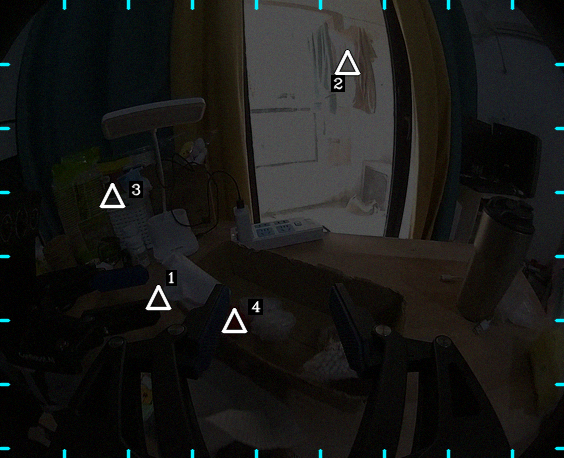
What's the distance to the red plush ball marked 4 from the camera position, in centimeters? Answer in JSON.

{"estimate_cm": 24.0}

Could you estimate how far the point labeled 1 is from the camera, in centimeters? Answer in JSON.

{"estimate_cm": 31.2}

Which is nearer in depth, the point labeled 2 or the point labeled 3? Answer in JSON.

{"estimate": "point labeled 3"}

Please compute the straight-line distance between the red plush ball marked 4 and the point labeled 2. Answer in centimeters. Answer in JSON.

{"estimate_cm": 171.3}

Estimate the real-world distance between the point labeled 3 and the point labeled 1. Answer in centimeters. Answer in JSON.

{"estimate_cm": 26.3}

